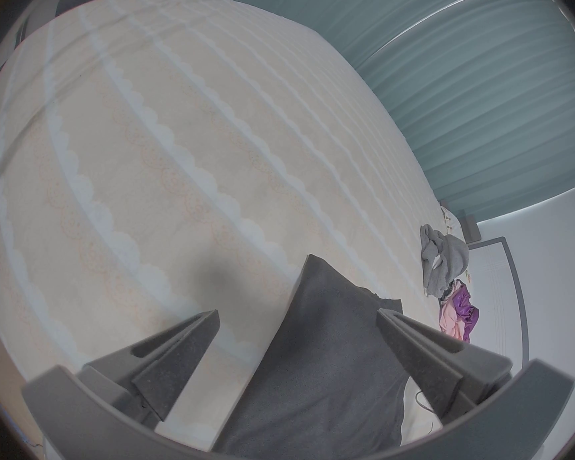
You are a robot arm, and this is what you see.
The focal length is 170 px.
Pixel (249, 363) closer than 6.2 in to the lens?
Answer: yes
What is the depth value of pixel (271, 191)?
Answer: Roughly 6.5 in from the viewpoint.
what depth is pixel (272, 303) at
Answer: About 5.3 in.
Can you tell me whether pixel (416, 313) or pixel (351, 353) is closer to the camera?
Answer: It's pixel (351, 353).
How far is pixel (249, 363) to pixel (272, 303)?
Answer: That's roughly 2.0 in.
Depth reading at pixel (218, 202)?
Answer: The camera is 5.2 in from pixel (218, 202).
